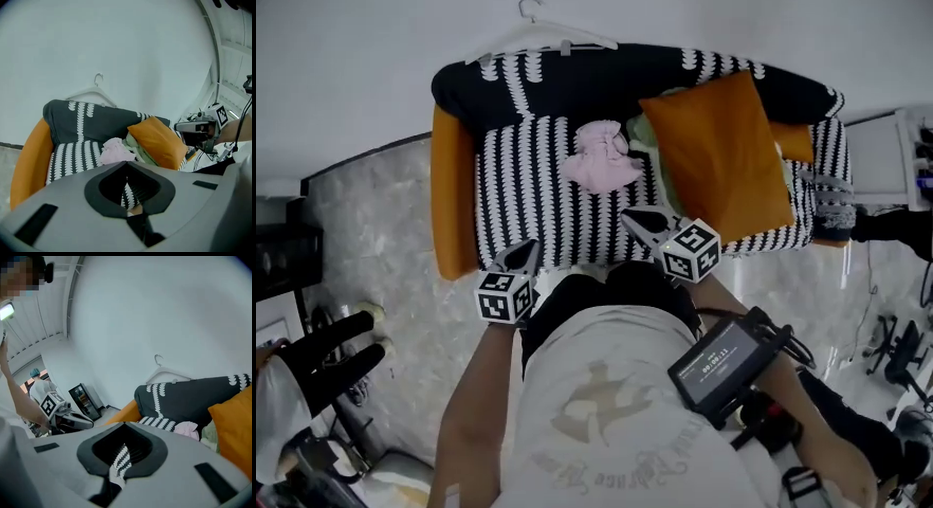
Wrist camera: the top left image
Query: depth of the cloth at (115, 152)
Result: 0.492 m.
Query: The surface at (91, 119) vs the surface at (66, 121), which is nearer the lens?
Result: The surface at (66, 121).
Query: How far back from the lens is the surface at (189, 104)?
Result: 1.182 m.
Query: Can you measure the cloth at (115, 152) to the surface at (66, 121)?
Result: 0.391 m.
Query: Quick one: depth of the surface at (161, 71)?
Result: 0.571 m.
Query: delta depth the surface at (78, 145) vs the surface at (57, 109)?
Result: 0.136 m.
